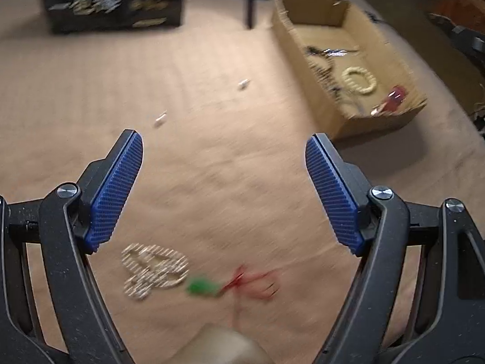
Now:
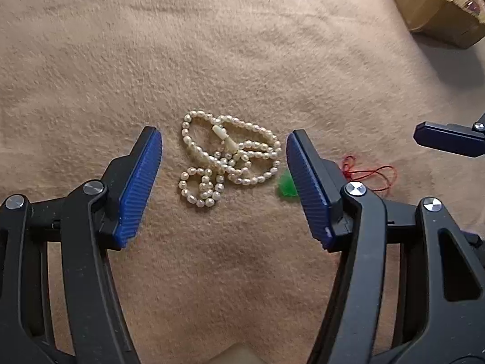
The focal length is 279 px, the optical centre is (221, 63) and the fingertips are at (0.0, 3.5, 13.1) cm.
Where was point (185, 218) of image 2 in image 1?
[128, 305]
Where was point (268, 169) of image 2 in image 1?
[180, 276]
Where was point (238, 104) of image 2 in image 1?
[156, 240]
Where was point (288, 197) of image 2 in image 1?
[194, 293]
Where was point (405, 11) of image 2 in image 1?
[320, 124]
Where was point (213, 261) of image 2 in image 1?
[149, 327]
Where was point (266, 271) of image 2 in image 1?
[184, 333]
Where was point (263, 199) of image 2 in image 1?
[177, 295]
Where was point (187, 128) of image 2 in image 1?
[124, 258]
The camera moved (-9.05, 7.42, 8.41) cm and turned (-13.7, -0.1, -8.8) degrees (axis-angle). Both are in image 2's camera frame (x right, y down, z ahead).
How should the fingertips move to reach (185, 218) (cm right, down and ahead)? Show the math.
In image 1: (128, 305)
Lens distortion: too large to triangulate
Depth ≈ 12.5 cm
Right of the camera ≈ -1.9 cm
Down from the camera ≈ 7.9 cm
From the fingertips = (right, down, depth) − fingertips = (-1.9, 7.9, 12.5) − (0.0, 3.5, 13.1) = (-1.9, 4.4, -0.6) cm
Between the fingers? no
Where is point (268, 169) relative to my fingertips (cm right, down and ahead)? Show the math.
In image 1: (180, 276)
Lens distortion: too large to triangulate
Depth ≈ 14.9 cm
Right of the camera ≈ 2.7 cm
Down from the camera ≈ 6.0 cm
From the fingertips = (right, down, depth) − fingertips = (2.7, 6.0, 14.9) − (0.0, 3.5, 13.1) = (2.7, 2.5, 1.8) cm
Between the fingers? no
